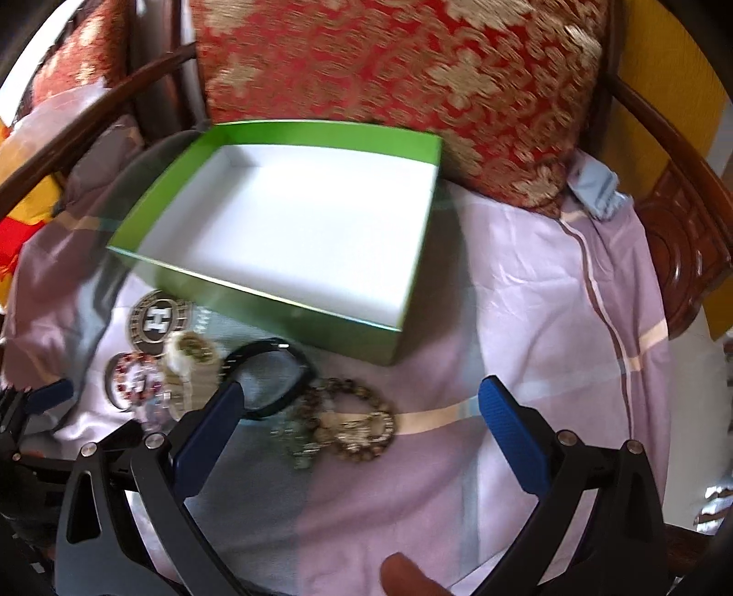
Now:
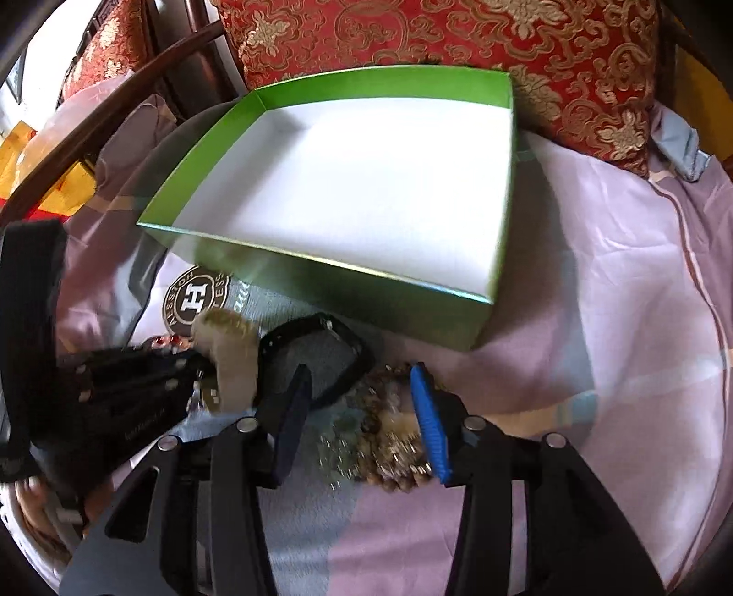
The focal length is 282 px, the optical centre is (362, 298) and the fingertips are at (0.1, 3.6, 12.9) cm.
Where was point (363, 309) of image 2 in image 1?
[305, 334]
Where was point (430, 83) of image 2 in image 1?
[371, 139]
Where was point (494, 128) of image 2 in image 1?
[419, 184]
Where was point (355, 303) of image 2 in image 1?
[299, 329]
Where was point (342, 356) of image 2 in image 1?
[291, 372]
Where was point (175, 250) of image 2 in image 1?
[137, 273]
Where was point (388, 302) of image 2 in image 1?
[324, 330]
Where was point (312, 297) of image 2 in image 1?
[264, 324]
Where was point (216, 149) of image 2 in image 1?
[179, 179]
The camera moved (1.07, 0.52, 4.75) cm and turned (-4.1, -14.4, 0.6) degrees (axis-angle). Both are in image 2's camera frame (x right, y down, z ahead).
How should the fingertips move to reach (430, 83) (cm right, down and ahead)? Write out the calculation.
Match in image 1: (371, 139)
Lens distortion: too large to triangulate
Estimated depth ≈ 18.3 cm
Right of the camera ≈ 5.7 cm
Down from the camera ≈ -18.3 cm
From the fingertips = (right, down, depth) - fingertips = (5.7, -18.3, 18.3) - (0.1, 3.6, 12.9) = (5.6, -21.9, 5.4) cm
Would the fingertips close on that exact spot? no
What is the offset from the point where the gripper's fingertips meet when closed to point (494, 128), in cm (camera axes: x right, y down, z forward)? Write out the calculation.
Match in image 1: (419, 184)
Lens distortion: too large to triangulate
Estimated depth ≈ 19.1 cm
Right of the camera ≈ 11.4 cm
Down from the camera ≈ -14.7 cm
From the fingertips = (right, down, depth) - fingertips = (11.4, -14.7, 19.1) - (0.1, 3.6, 12.9) = (11.3, -18.3, 6.2) cm
Would the fingertips close on that exact spot? no
